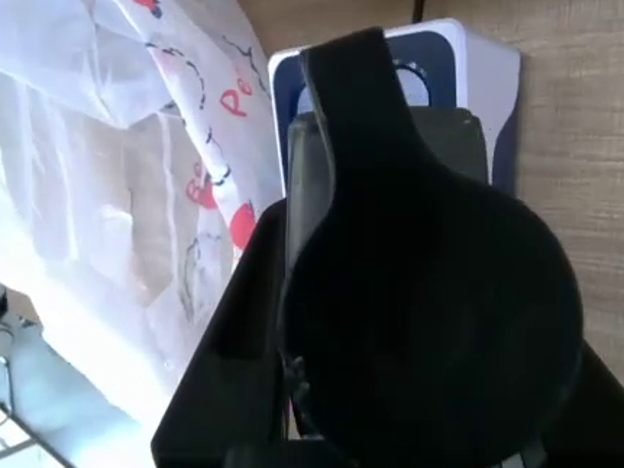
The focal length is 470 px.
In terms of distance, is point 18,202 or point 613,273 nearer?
point 613,273

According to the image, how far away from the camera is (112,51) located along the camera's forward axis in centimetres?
34.7

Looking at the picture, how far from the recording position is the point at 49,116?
0.363 m

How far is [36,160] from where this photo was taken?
1.196ft

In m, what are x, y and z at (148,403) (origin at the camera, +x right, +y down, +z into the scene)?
(-0.094, 0.097, 0.275)

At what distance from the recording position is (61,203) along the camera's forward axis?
0.379 metres

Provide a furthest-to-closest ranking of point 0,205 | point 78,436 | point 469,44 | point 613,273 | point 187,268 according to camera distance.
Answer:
point 78,436 → point 187,268 → point 0,205 → point 613,273 → point 469,44

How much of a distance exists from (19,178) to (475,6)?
319 millimetres

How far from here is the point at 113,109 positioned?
36.8 centimetres

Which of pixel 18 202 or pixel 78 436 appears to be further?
pixel 78 436

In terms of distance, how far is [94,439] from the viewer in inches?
83.64

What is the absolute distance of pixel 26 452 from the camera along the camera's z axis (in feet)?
8.171

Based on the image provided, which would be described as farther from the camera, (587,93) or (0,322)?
(0,322)

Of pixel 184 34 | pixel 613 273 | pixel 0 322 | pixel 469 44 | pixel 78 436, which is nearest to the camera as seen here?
pixel 469 44

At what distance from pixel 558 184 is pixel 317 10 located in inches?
6.43

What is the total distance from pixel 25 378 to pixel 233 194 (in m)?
2.878

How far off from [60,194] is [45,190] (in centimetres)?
1.2

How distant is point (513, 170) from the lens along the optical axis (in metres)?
0.209

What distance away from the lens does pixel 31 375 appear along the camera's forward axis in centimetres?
251.0

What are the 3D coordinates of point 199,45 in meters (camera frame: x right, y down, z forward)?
(-0.060, -0.100, 0.254)

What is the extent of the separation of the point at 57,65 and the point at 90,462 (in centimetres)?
230.8

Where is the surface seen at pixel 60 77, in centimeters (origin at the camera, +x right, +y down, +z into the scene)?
(-18.2, -11.3, 34.8)

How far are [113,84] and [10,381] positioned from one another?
2963mm
